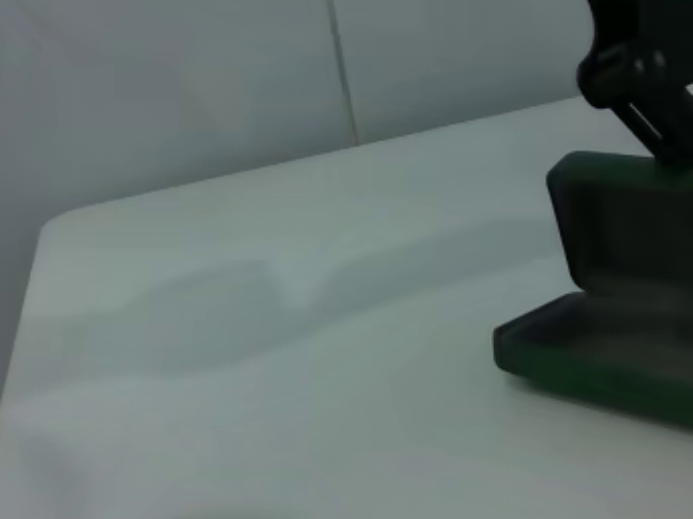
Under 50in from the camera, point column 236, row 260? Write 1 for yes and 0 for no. 1
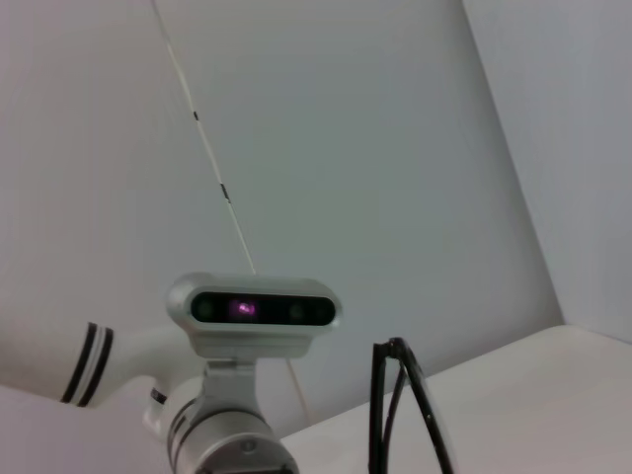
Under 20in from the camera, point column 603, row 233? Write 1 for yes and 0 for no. 0
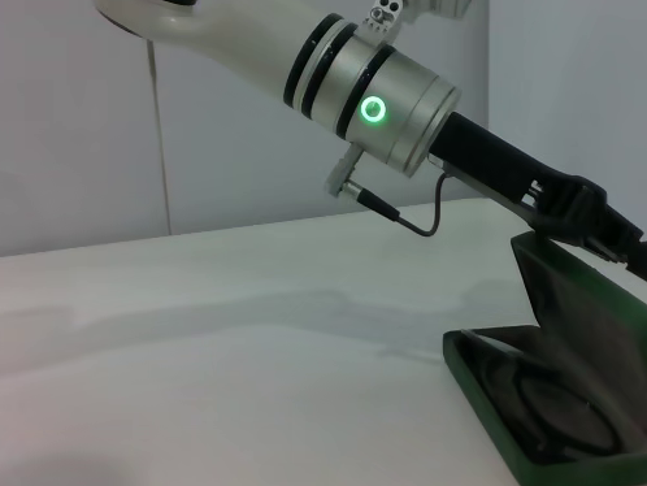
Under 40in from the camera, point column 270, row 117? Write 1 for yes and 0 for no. 1
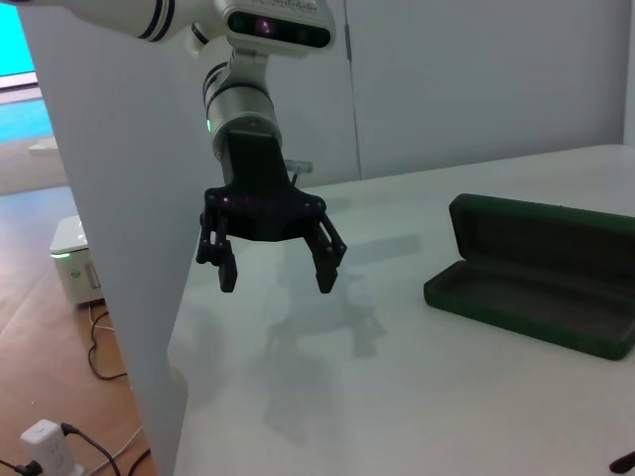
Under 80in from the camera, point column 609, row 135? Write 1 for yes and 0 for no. 1
